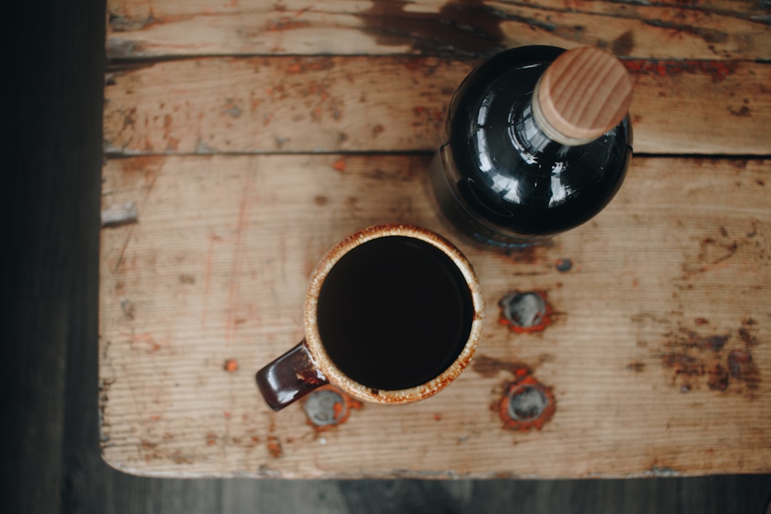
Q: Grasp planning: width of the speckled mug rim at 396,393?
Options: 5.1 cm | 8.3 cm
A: 8.3 cm
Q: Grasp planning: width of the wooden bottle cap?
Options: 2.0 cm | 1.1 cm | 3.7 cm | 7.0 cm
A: 3.7 cm
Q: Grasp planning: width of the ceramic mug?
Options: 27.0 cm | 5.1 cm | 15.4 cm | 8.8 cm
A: 8.8 cm
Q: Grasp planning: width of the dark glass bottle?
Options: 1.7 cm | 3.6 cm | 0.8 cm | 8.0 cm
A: 8.0 cm
